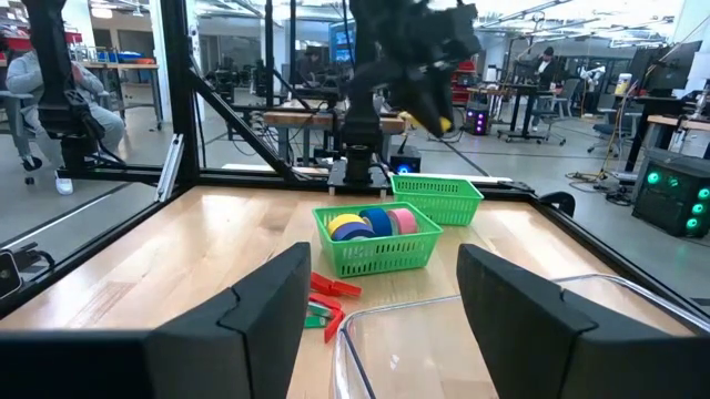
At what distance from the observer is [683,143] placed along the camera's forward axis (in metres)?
3.09

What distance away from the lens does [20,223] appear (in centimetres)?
237.2

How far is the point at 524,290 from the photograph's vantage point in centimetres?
7.4

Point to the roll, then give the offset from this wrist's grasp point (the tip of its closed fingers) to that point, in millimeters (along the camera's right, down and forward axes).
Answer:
(446,123), offset (101, -110, 322)

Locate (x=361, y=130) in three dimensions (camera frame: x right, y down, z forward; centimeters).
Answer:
(1.4, -13.8, 71.2)

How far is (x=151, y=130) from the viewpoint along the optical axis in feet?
13.13

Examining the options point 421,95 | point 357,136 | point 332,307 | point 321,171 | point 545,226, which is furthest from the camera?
point 321,171

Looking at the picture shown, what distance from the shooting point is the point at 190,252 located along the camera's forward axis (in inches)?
19.39

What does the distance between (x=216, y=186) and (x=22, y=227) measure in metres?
2.42

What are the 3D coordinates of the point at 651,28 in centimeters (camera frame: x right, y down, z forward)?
(337.6, -194.6, 403.6)

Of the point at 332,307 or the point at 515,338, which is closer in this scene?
the point at 515,338

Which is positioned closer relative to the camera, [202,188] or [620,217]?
[202,188]

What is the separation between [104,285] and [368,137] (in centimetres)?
49.6

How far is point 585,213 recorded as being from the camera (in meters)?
3.03

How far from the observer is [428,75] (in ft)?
1.36

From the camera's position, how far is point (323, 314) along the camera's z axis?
370 mm

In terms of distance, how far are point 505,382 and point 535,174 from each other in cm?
375.8

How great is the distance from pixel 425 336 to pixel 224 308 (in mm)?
329
